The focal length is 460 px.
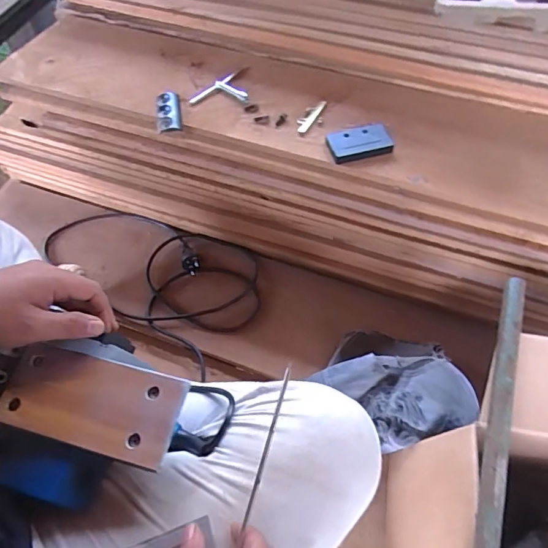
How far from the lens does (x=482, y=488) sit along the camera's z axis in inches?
16.23

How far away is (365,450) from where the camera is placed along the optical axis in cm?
40.3

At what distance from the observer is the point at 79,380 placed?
1.338ft

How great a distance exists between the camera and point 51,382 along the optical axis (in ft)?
1.34

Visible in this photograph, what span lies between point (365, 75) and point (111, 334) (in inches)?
20.64

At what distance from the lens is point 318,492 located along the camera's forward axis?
0.38 meters

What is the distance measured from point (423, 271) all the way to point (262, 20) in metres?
0.45

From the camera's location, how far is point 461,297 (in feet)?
2.24

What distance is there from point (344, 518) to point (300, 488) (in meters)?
0.05

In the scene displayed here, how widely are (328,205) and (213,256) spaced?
242 millimetres

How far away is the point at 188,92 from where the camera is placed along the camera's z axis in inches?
27.21

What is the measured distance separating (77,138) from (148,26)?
239 millimetres

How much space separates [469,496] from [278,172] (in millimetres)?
430

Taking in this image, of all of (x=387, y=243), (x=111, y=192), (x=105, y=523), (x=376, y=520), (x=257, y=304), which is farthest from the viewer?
(x=111, y=192)

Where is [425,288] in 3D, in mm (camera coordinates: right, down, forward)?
(228, 22, 700)

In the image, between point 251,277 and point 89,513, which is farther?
point 251,277

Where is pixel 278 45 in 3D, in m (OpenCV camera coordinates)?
(0.007, -0.355, 0.722)

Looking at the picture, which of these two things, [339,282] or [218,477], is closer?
[218,477]

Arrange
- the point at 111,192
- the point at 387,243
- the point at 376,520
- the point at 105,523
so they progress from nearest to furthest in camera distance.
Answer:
the point at 105,523, the point at 376,520, the point at 387,243, the point at 111,192

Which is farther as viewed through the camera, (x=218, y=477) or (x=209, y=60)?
(x=209, y=60)

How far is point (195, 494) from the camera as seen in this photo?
1.245ft

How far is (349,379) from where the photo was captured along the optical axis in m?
0.59

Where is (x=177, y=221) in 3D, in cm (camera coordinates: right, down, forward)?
(-16.5, -8.9, 79.2)
